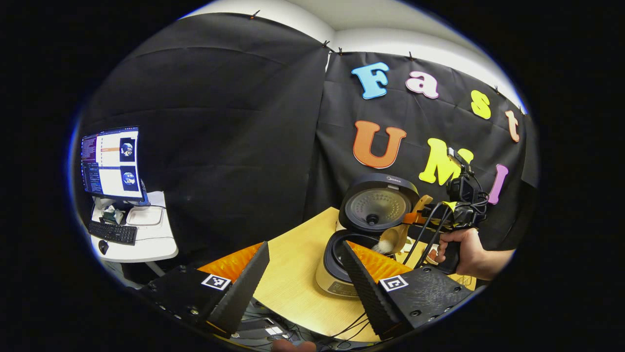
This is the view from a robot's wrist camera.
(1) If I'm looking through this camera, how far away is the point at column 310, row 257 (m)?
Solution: It's about 0.489 meters away.
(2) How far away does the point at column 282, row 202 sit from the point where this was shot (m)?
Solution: 0.998 meters, roughly.
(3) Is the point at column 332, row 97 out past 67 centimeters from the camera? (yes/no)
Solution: Yes.
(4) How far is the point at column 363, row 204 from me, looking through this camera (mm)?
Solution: I'd estimate 422 millimeters.
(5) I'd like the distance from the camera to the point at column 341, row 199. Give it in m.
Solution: That's 1.018 meters.
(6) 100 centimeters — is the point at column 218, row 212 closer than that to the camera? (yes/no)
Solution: Yes.
